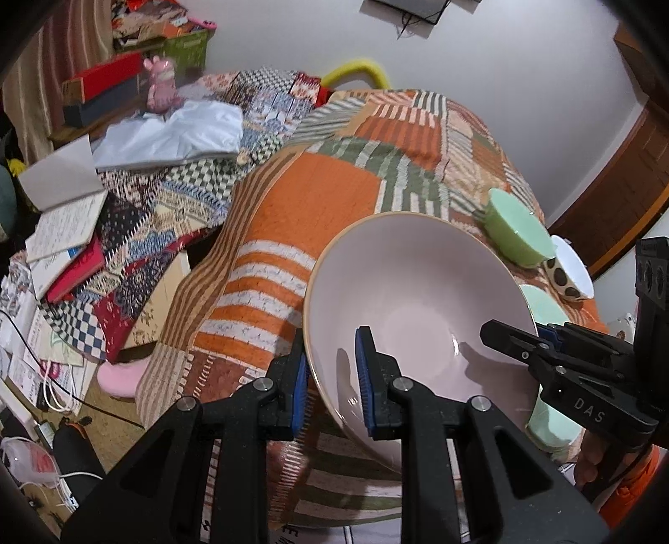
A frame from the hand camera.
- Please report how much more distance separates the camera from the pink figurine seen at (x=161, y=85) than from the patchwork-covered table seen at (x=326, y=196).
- 245 mm
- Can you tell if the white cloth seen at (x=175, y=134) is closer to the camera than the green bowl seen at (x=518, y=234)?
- nope
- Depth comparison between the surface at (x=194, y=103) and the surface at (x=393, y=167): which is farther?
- the surface at (x=194, y=103)
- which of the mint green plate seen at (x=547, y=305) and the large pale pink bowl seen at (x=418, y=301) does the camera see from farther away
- the mint green plate
